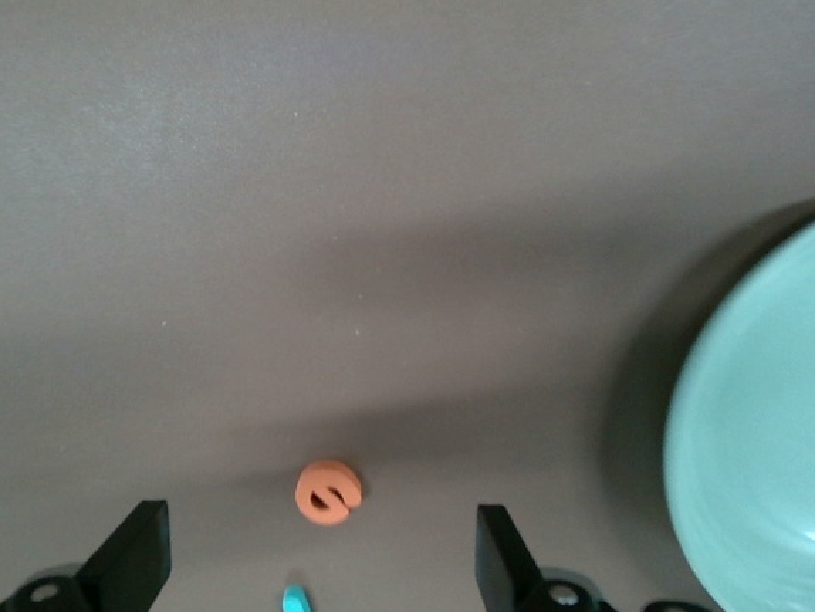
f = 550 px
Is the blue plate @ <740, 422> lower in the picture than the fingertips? no
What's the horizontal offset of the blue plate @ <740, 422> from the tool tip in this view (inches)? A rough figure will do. right by 6
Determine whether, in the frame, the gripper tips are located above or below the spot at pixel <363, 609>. above
